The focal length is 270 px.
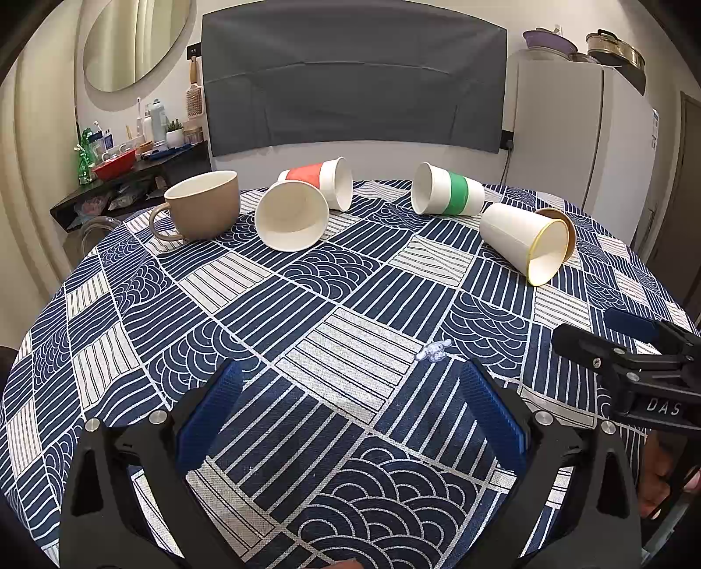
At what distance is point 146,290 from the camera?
22.4cm

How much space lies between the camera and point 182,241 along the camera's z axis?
30.5 centimetres

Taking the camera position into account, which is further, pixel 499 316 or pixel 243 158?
pixel 243 158

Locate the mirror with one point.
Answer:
(135,39)

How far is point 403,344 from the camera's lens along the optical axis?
184 mm

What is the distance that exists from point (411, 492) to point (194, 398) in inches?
4.36

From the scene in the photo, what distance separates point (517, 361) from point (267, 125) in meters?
0.98

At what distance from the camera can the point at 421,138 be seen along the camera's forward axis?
89.0 centimetres

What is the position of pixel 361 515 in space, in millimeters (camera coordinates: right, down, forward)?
(6, 111, 96)

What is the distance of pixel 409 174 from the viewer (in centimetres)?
97.8

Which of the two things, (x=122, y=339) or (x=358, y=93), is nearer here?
(x=122, y=339)

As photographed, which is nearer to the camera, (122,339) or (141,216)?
(122,339)

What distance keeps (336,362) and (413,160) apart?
3.187ft

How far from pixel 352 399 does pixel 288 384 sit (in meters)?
0.04

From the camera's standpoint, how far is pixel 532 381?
0.495 feet

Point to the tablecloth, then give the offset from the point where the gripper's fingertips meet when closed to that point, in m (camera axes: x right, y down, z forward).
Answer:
(350, 306), offset (0.001, -0.018, 0.084)

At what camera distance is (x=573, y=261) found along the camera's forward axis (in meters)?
0.28

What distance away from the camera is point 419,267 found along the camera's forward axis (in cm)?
25.9

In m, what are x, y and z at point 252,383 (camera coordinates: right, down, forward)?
(-0.062, 0.062, 0.156)
